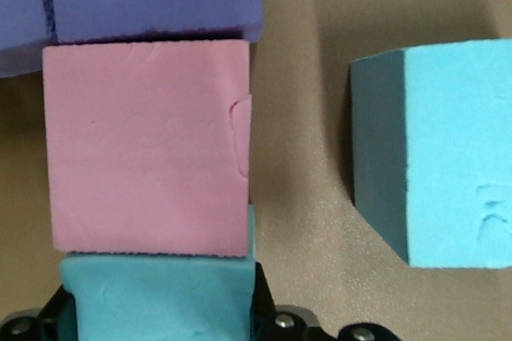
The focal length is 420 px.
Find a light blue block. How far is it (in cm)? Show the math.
Pixel: (157, 317)
Edge pixels: (76, 304), (252, 296)
Apparent span = sqrt((252 - 76)^2 + (304 - 296)^2) = 176 px
Physical span: about 5.4 cm
Distance from the camera = focal length * physical span / apparent span = 420 * 5.4 / 176 = 12.9 cm
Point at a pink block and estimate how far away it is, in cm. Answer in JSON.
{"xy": [146, 150], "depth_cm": 12.2}
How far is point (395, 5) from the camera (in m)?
0.167
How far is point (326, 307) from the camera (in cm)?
17.9
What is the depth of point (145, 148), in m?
0.122
